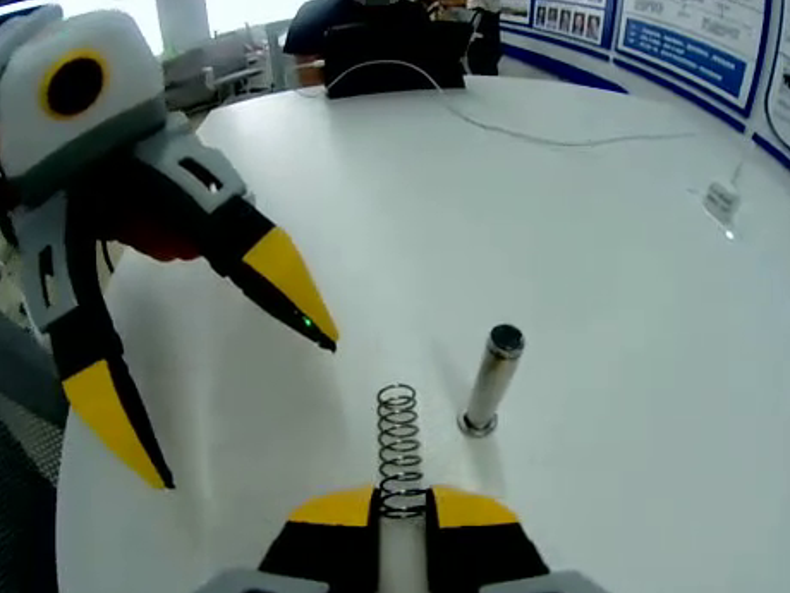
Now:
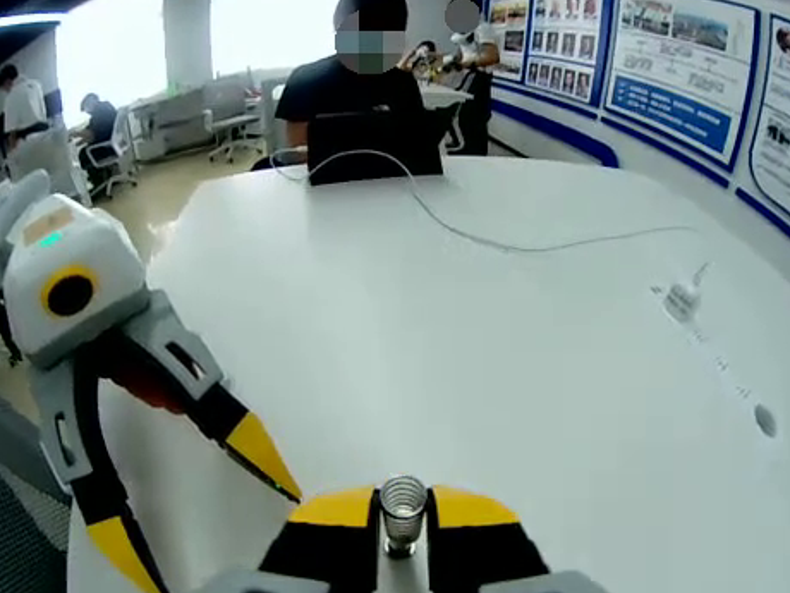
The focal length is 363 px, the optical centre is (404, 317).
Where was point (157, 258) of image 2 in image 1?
hidden
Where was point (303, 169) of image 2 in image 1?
[319, 87]
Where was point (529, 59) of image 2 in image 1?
[537, 2]
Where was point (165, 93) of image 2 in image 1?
[163, 57]
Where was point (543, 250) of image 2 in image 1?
[578, 146]
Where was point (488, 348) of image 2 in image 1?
[541, 218]
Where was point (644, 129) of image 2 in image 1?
[658, 71]
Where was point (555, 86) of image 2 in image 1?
[564, 29]
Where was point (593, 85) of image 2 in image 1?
[603, 27]
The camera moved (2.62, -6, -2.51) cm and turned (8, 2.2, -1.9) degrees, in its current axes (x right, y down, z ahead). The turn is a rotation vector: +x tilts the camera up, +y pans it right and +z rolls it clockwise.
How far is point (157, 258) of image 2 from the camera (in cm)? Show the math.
In image 1: hidden, so can't triangulate
Depth ≈ 37.7 cm
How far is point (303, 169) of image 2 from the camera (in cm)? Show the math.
In image 1: (319, 87)
Lens distortion: too large to triangulate
Depth ≈ 61.4 cm
